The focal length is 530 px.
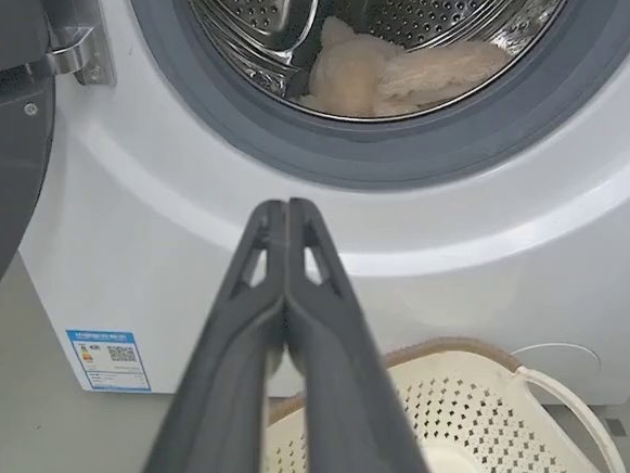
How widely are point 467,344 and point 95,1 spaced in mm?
429

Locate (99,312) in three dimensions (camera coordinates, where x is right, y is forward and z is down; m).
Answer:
(-0.210, 0.516, 0.074)

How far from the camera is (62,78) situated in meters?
0.358

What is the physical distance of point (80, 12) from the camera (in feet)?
1.080

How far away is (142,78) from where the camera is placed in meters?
0.370

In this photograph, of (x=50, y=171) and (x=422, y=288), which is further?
(x=422, y=288)

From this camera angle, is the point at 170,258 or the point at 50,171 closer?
the point at 50,171

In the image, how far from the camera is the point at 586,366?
0.557 metres

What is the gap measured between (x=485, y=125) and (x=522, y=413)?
0.275 metres

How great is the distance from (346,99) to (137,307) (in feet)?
0.961

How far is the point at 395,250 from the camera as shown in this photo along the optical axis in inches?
18.53

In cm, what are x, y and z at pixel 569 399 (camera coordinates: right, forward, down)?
(21.2, 45.8, 13.6)

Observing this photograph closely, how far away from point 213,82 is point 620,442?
0.588m

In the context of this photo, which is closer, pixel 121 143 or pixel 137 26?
pixel 137 26

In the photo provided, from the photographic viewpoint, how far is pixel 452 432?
585 mm

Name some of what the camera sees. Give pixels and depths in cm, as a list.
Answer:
- plush (389, 78): 49.4 cm

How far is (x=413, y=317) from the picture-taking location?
50.6cm

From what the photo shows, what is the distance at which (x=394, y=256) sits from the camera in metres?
0.472
